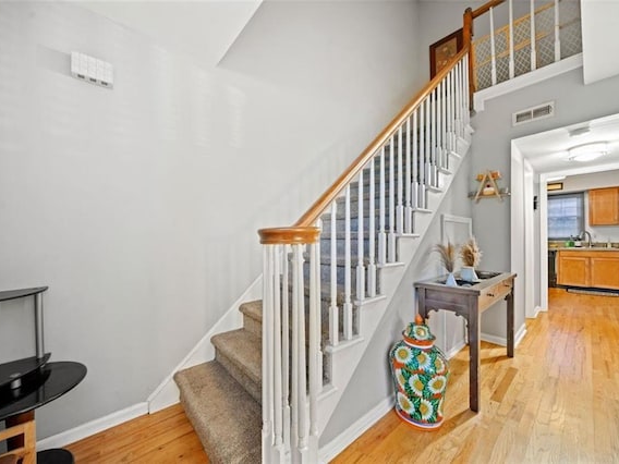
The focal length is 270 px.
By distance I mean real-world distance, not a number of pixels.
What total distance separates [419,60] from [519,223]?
3051mm

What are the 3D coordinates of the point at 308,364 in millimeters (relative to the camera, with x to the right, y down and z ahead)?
(-6, 615, 1274)

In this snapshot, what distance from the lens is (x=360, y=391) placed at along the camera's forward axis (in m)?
1.64

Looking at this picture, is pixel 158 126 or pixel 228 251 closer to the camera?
pixel 158 126

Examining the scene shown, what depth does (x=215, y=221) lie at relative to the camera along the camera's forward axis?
204cm

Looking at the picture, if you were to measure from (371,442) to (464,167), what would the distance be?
8.96 ft

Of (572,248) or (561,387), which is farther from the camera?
(572,248)

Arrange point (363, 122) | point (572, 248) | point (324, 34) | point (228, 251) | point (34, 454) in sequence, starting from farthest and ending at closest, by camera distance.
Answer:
point (572, 248)
point (363, 122)
point (324, 34)
point (228, 251)
point (34, 454)

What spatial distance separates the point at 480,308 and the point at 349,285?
1.06 metres

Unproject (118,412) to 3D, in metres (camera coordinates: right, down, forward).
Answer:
(-1.17, 1.10, 1.62)

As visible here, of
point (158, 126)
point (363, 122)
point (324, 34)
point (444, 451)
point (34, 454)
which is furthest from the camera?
point (363, 122)

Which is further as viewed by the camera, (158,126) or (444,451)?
(158,126)

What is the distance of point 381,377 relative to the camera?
1.82 metres

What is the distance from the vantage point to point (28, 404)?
41.3 inches

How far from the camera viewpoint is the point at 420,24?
453 centimetres

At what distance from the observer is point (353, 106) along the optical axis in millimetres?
3275

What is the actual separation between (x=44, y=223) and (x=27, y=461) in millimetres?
1075

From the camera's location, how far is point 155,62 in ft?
5.80

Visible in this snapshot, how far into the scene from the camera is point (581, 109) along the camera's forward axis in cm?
252

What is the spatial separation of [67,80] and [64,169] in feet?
1.65

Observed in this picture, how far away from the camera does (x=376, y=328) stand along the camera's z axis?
1.69m

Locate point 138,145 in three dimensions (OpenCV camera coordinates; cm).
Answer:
(-110, -56, 170)

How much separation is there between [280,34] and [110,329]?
272 centimetres
